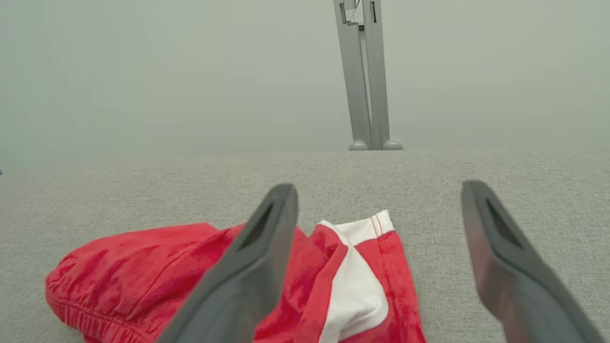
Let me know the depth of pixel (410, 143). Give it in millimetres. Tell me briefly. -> Estimated at 780 mm.
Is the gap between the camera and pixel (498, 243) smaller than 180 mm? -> Yes.
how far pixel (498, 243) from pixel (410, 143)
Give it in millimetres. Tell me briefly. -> Roughly 722 mm in a straight line.
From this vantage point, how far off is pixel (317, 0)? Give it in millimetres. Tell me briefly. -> Close to 700 mm.
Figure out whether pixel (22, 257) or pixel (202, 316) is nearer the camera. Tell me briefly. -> Pixel (202, 316) is the nearer one.
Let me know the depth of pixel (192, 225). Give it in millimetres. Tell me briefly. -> 307 mm, roughly.
